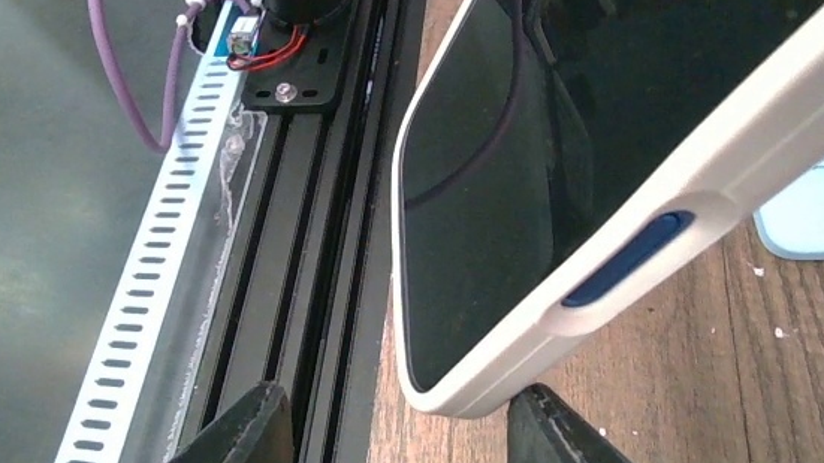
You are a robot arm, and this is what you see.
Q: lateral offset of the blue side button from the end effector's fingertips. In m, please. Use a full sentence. Measured sideways from the fingers, the position of the blue side button is 0.025 m to the right.
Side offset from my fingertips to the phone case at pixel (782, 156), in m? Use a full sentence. Relative to the jaws, the side-to-side position of the phone case is 0.033 m to the right.
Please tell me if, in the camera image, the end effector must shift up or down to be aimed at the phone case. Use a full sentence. In this camera frame, the fingers aim at the phone case once they move up.
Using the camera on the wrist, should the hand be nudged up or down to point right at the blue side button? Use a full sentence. In image space, the end effector points at the blue side button after moving up.
